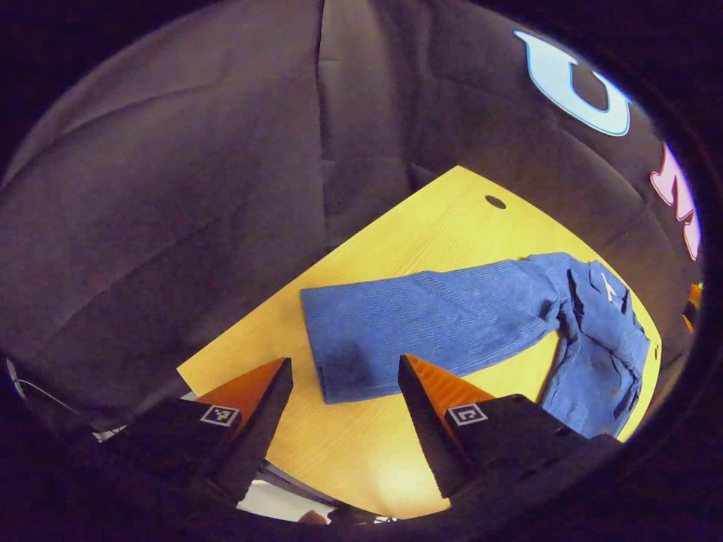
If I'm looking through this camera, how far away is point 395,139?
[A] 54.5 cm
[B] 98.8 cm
A
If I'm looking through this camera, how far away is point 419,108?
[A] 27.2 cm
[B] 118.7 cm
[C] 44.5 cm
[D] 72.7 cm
C
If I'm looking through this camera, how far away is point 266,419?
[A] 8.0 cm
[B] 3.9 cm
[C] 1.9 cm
A
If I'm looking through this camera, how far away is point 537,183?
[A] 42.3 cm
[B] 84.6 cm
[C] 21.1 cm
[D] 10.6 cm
A
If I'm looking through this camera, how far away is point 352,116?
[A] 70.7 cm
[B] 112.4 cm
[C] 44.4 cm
C
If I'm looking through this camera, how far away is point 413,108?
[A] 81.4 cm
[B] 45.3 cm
B
